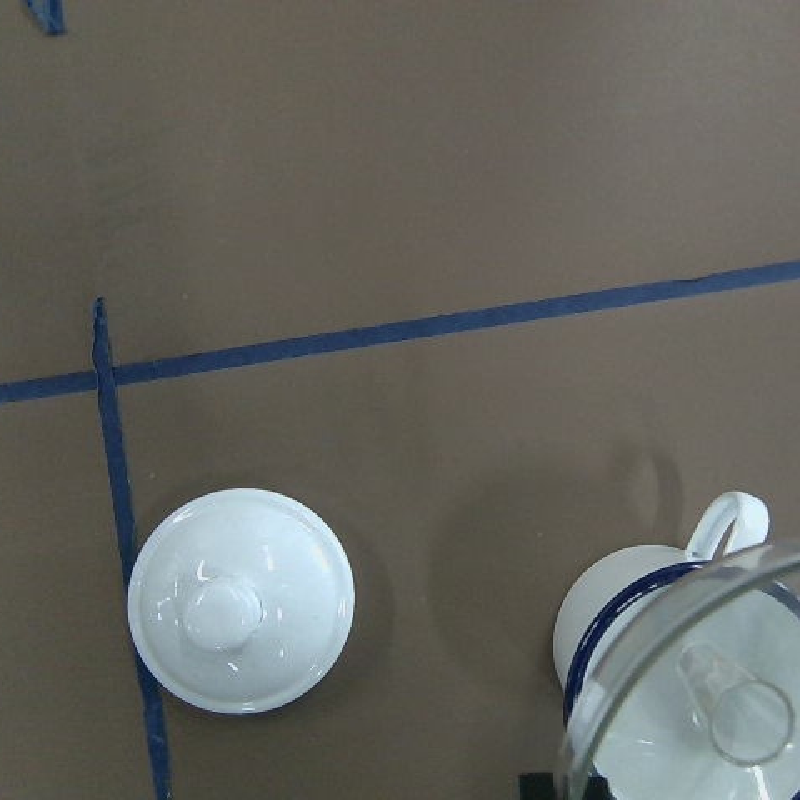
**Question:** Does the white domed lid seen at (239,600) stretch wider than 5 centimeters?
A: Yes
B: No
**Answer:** A

